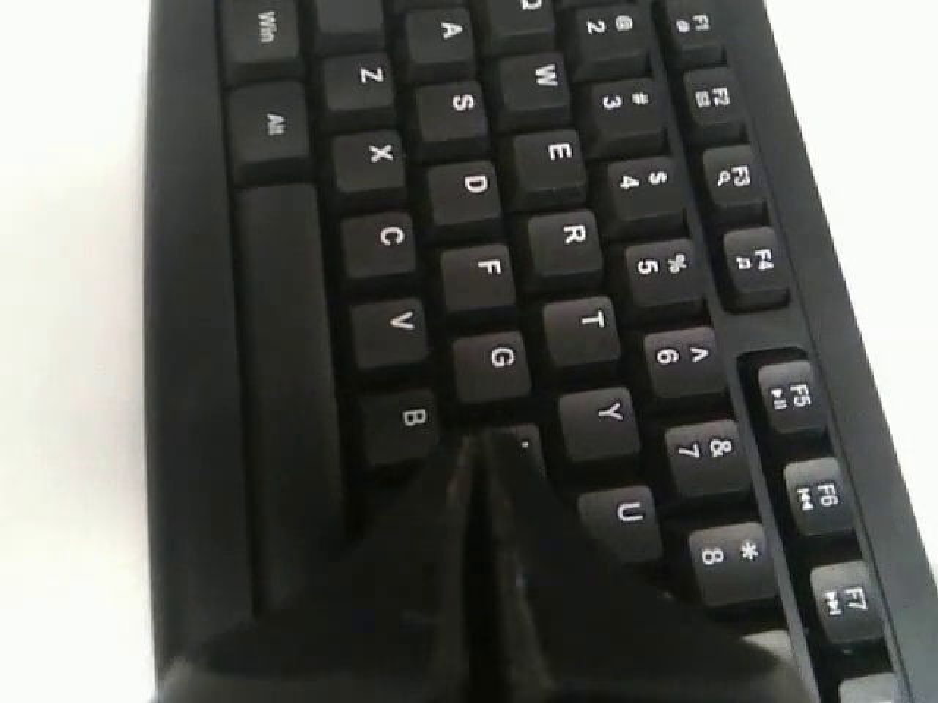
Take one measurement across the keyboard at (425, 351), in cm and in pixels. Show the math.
Actual size ~ 14.7 cm
Endpoints: (147, 351), (862, 351)
Size in pixels = 862 - 147 = 715 px
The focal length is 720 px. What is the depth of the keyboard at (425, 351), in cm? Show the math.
Distance from the camera = focal length * actual size / size in pixels = 720 * 14.7 / 715 = 14.8 cm
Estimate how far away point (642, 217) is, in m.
0.153
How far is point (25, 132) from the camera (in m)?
0.171
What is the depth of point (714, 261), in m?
0.153
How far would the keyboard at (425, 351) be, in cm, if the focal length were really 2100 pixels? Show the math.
Distance from the camera = focal length * actual size / size in pixels = 2100 * 14.7 / 715 = 43.2 cm
